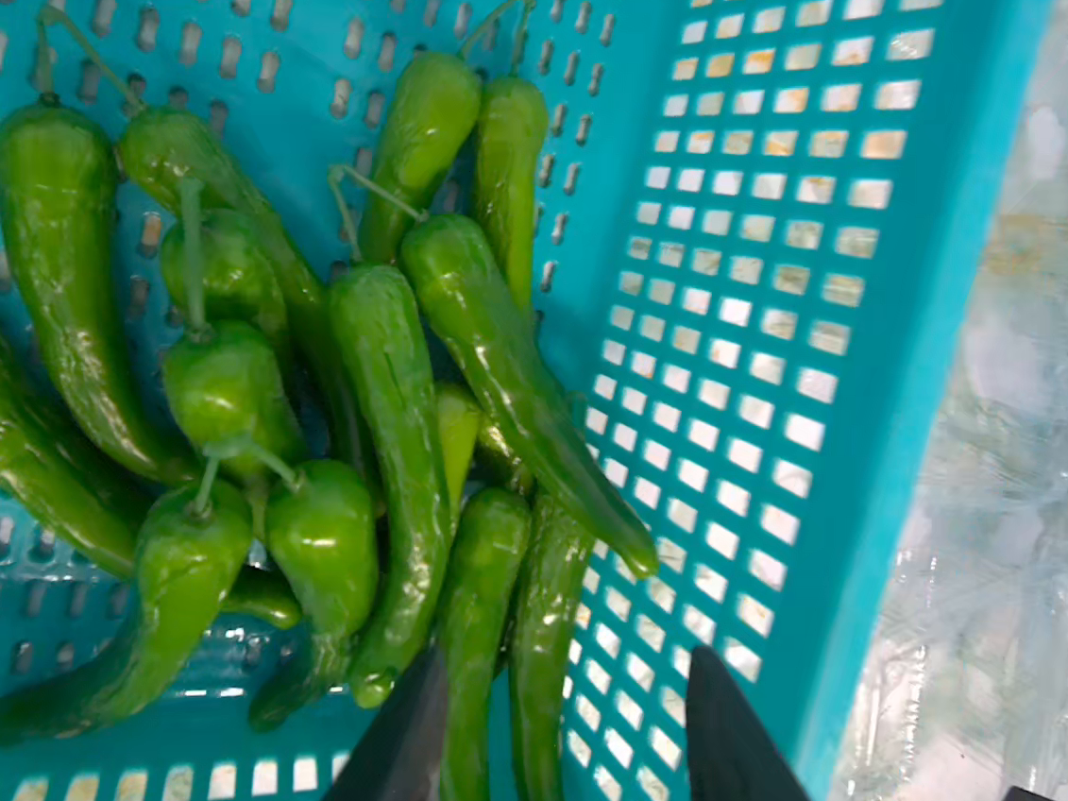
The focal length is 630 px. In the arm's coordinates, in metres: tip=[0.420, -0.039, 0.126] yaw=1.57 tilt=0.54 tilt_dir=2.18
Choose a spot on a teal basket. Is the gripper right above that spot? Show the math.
Teal basket: pixel (793, 185)
Going straight down, the gripper lands at: (428, 503)
Offset right in the image ≈ 0.099 m
Offset up in the image ≈ 0.071 m
Image right, in the arm's axes = (cos(yaw), sin(yaw)) = (cos(1.57), sin(1.57)) = (0.001, 1.000)
Image up, in the arm's axes = (-sin(yaw), cos(yaw)) = (-1.000, 0.001)
Move = offset right · image right + offset up · image up = 0.099 · (0.001, 1.000) + 0.071 · (-1.000, 0.001) = (-0.071, 0.099) m
Goal = tip + move = (0.420, -0.039) + (-0.071, 0.099) = (0.349, 0.060) m
Distance to move = √((-0.071)² + 0.099²) = 0.122 m
Lined up (within 0.02 m)? 0.122 ≥ 0.02, so no
